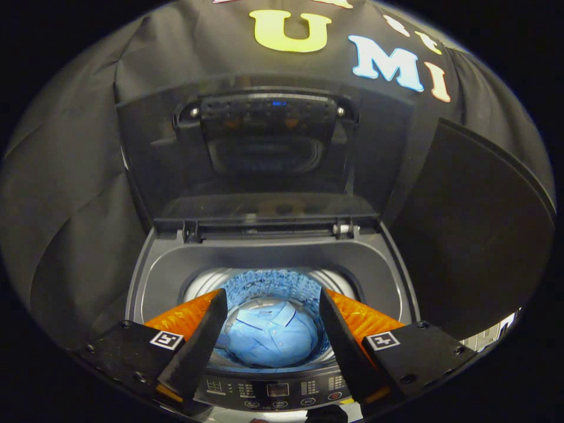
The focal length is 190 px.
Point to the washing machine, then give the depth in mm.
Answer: (273, 258), 279 mm
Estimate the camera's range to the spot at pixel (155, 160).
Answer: 209 mm
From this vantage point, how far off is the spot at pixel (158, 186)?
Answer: 237 mm
